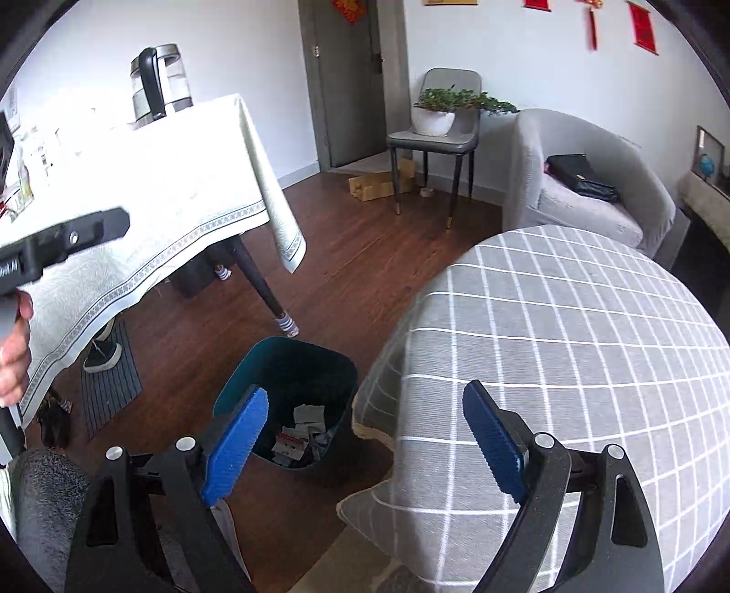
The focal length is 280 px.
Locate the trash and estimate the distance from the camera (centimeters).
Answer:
[301, 444], 57.9 centimeters

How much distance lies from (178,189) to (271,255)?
88.5cm

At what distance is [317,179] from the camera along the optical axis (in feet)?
6.68

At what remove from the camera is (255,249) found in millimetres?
1329

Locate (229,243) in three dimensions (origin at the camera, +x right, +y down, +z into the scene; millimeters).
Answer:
(-335, -159, 630)

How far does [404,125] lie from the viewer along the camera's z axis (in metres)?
2.42

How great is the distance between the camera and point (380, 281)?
1062 mm

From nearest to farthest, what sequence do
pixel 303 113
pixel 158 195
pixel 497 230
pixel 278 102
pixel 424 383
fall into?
pixel 424 383 < pixel 158 195 < pixel 497 230 < pixel 278 102 < pixel 303 113

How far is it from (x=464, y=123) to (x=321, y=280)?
112.1cm

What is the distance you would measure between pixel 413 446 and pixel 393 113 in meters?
3.01

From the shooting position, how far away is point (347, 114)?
2.04 metres

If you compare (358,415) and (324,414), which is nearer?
(358,415)

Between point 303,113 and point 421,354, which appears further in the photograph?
point 303,113

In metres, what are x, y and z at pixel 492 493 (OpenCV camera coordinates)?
(0.068, 0.098, 0.113)

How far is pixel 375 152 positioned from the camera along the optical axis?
2.50 m

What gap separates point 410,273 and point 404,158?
1017mm

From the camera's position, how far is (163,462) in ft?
0.19

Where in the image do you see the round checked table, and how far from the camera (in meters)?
(570, 347), 0.173 meters

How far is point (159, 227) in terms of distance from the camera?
39.0cm
